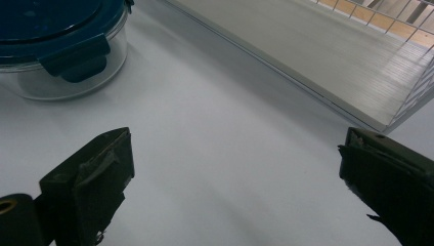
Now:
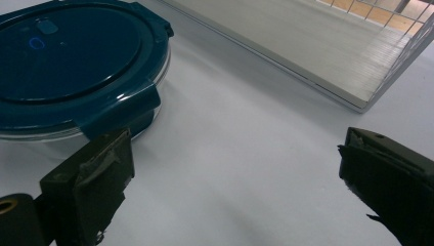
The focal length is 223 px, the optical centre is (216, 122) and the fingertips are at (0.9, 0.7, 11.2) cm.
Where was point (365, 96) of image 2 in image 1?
[385, 120]
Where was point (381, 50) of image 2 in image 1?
[401, 68]
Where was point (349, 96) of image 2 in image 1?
[366, 118]
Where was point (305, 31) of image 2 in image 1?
[322, 44]
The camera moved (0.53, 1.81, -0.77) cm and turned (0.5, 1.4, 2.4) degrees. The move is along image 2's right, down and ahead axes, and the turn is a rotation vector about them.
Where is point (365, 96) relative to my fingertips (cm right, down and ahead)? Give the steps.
Same point in image 1: (385, 120)
Lens distortion: small
With the camera's turn undone = (385, 120) rotated by (-0.5, -1.4, -2.4) degrees = (376, 115)
Shift in y = 115 - 96 = 19 px
Pixels from centre = 115 - 122 = -7 px
Depth = (focal length · move down - pixels from centre · move ahead) / shift = (223 · 1.81 - (-7) · (-0.77)) / 19 = (403.63 - 5.39) / 19 = 398.24 / 19 = 21.0 cm
Right of the camera ≈ 14.2 cm
Down from the camera ≈ -2.5 cm
Offset = (right, down, depth) - fingertips = (14.2, -2.5, 21.0) - (0.9, 0.7, 11.2) = (13.3, -3.2, 9.8) cm
Is that point where the fingertips would close? no
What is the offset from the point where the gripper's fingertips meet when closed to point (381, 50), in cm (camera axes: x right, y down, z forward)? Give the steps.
Same point in image 1: (401, 68)
Lens distortion: small
With the camera's turn undone = (401, 68) rotated by (-0.5, -1.4, -2.4) degrees = (389, 64)
Shift in y = 64 - 50 = 14 px
Pixels from centre = 64 - 122 = -58 px
Depth = (focal length · move down - pixels from centre · move ahead) / shift = (223 · 1.81 - (-58) · (-0.77)) / 14 = (403.63 - 44.66) / 14 = 358.97 / 14 = 25.6 cm
Right of the camera ≈ 19.1 cm
Down from the camera ≈ -8.3 cm
Offset = (right, down, depth) - fingertips = (19.1, -8.3, 25.6) - (0.9, 0.7, 11.2) = (18.2, -9.0, 14.4) cm
Is that point where the fingertips would close? no
